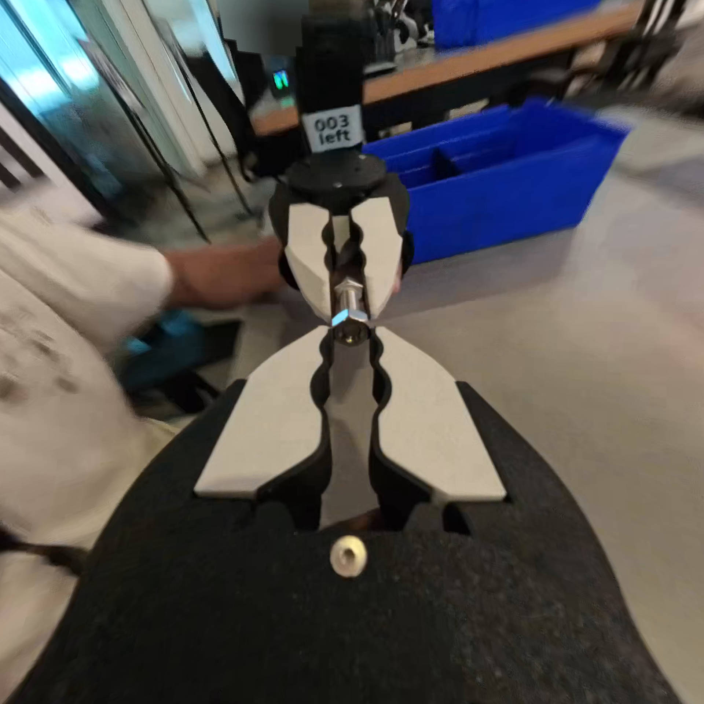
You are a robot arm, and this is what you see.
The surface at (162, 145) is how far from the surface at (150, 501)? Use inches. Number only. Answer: 209.7
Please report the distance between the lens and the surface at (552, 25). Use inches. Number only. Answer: 21.4
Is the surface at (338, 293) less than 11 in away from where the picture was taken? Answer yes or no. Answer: yes
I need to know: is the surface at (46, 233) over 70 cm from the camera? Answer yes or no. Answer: no
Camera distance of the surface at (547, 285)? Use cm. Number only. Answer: 32.2
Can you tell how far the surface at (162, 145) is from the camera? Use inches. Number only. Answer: 153.5
